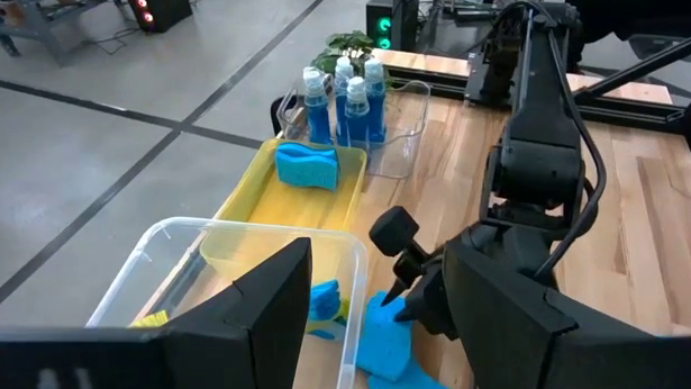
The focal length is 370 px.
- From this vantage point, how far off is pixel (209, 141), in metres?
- About 2.131 m.
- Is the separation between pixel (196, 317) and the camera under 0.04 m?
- No.
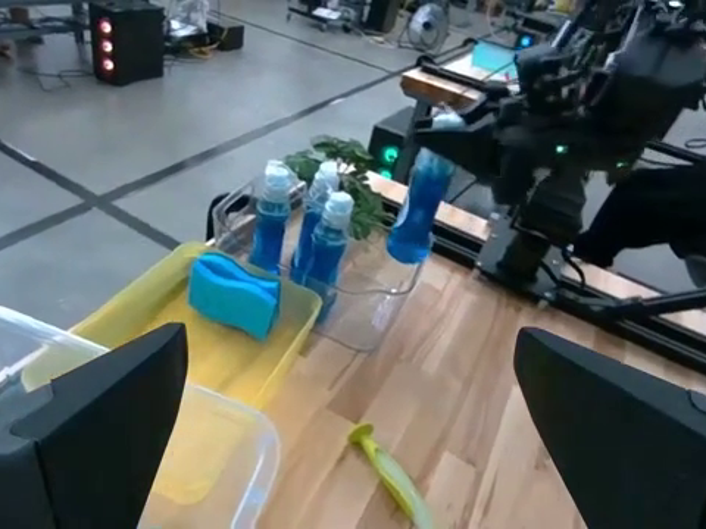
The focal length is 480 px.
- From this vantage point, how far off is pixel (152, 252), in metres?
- About 1.912 m.
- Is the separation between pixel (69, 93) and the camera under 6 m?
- Yes.
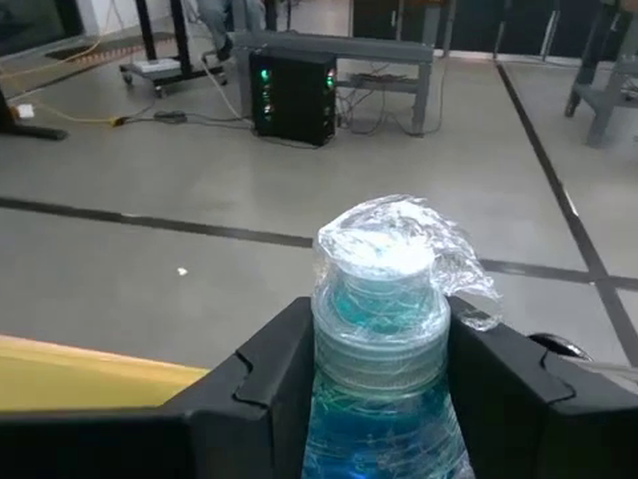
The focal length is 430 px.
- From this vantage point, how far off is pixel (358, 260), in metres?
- About 0.090 m.
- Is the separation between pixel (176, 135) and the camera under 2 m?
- No.
